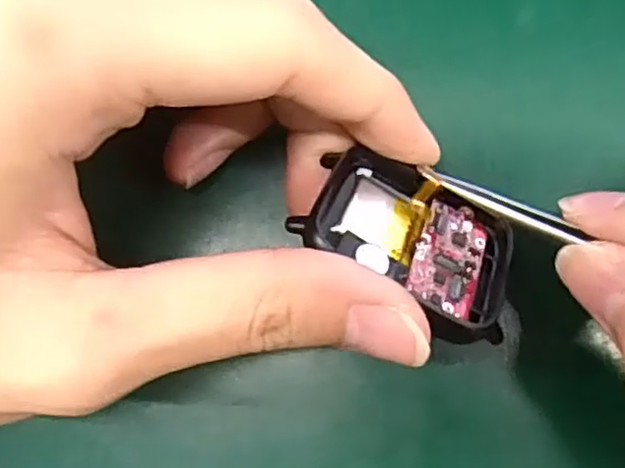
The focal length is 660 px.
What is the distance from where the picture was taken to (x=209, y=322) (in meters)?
0.118

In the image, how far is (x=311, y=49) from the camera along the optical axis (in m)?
0.119

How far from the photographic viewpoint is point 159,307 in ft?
0.385

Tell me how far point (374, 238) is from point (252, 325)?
0.035m

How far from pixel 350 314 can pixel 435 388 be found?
48mm

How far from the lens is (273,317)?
12.0 centimetres

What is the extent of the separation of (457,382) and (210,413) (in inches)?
2.33

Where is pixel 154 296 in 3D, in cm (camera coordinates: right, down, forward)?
(-2.8, 1.1, 11.8)

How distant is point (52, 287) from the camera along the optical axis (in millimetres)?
114

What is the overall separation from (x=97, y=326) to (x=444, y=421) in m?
0.086

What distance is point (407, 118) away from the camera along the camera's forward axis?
0.458ft

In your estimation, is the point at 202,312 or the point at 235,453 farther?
the point at 235,453

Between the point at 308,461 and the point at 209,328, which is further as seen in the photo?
the point at 308,461

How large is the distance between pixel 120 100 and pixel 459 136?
0.088m

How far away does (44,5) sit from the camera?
0.319 feet

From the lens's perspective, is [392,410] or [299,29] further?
[392,410]

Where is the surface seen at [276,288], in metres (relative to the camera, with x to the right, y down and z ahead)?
(-0.007, 0.010, 0.119)

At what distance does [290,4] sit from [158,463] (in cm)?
11.0

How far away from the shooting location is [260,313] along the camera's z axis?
0.120 m

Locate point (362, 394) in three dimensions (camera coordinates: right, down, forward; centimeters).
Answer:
(1.2, 3.9, 15.8)

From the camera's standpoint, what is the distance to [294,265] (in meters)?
0.120
